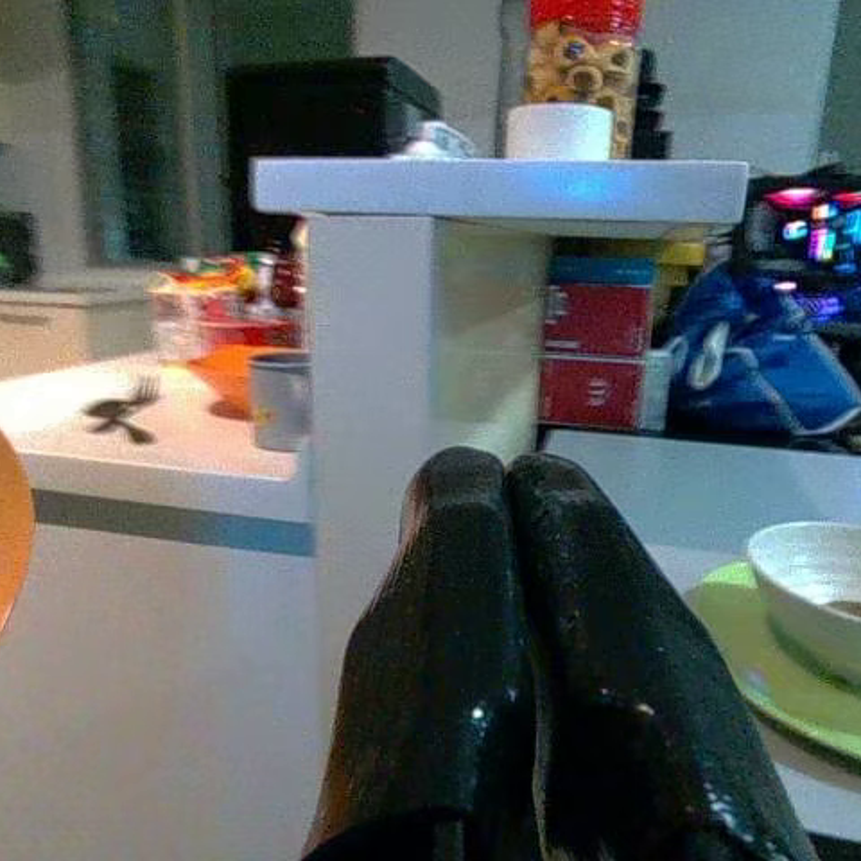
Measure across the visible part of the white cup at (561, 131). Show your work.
Physical size ≈ 7.9 cm
Edge pixels: (506, 131), (612, 131)
Apparent size = 612 − 506 = 106 px
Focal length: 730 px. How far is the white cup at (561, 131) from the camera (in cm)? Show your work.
Depth = focal length × physical size / apparent size = 730 × 7.9 / 106 = 54.4 cm
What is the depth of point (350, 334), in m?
0.506
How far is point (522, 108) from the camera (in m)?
0.533
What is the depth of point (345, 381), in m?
0.515
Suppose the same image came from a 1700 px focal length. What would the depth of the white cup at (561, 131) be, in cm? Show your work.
Depth = focal length × physical size / apparent size = 1700 × 7.9 / 106 = 126.7 cm
